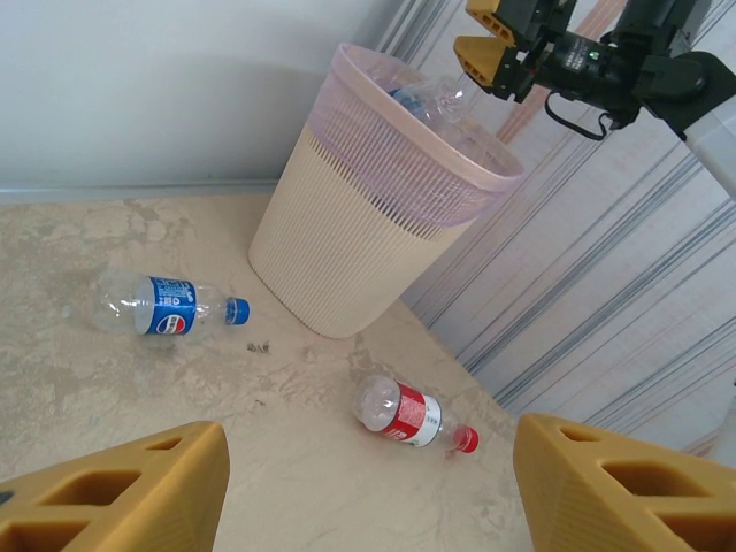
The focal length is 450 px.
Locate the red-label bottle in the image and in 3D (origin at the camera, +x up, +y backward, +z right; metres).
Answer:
[408,414], at (-0.155, -0.491, 0.050)

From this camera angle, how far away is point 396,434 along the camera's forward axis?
49.4cm

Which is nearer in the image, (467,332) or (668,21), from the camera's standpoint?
(668,21)

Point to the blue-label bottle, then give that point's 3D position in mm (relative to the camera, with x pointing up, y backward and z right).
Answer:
(161,305), at (-31, -425, -192)

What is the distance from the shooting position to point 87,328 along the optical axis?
0.43 metres

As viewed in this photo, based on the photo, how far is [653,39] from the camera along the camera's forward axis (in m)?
0.42

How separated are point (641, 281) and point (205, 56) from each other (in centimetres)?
69.9

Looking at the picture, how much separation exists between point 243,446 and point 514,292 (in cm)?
50.2

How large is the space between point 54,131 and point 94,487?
2.088ft

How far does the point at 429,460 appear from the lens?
54.6cm

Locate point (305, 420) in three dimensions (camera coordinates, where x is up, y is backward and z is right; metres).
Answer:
(-0.160, -0.488, -0.063)

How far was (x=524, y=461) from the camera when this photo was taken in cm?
8.8

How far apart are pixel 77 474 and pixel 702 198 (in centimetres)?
72.9

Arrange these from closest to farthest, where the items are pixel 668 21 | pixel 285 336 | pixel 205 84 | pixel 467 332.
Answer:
pixel 668 21 < pixel 285 336 < pixel 205 84 < pixel 467 332

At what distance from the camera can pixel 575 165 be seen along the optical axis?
66.4cm

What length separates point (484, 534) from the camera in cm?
51.0

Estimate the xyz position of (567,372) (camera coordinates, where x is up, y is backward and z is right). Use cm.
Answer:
(-15.9, -71.7, 32.8)

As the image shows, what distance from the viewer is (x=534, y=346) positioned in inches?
29.11

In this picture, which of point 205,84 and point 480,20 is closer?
point 480,20
